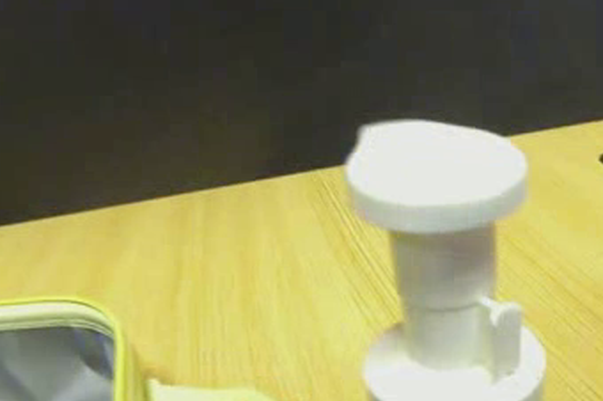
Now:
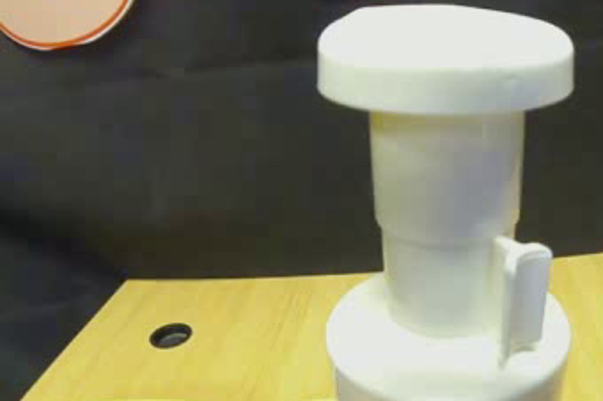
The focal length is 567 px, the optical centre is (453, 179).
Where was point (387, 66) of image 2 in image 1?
moved
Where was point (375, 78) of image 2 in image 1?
moved
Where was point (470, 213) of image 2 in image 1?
moved
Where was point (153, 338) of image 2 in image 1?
out of view
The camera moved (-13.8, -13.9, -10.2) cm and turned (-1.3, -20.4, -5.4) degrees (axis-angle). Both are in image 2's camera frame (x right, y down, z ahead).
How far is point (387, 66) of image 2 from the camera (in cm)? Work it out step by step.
In image 1: it moved, so can't triangulate
Depth ≈ 7.1 cm
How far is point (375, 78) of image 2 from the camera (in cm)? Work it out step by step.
In image 1: it moved, so can't triangulate
Depth ≈ 7.3 cm
